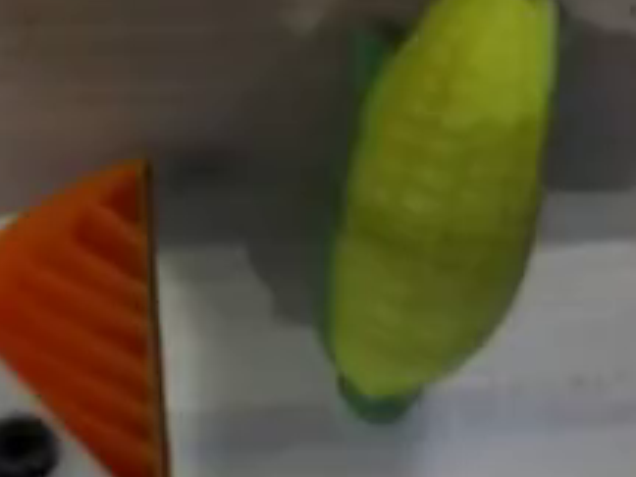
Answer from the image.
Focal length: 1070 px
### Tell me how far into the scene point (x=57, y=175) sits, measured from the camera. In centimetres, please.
18.2 cm

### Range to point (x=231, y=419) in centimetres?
23.1 cm

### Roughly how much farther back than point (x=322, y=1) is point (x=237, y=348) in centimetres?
4.6 cm

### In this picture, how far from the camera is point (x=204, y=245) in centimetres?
19.9 cm

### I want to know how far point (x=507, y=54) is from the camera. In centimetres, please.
17.9 cm

